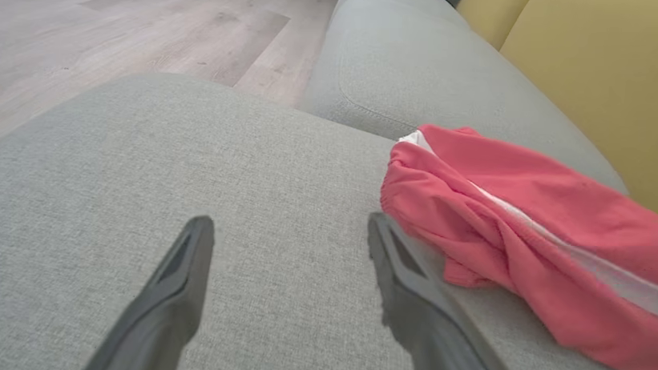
depth of the yellow backrest at (656,71): 79.9 centimetres.
distant one of the surface at (589,314), the surface at (142,308): The surface at (589,314).
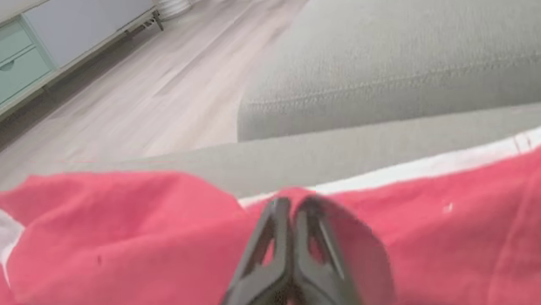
depth of the surface at (415,58): 47.7 centimetres.
distant one of the surface at (322,48), the surface at (510,143): The surface at (322,48).
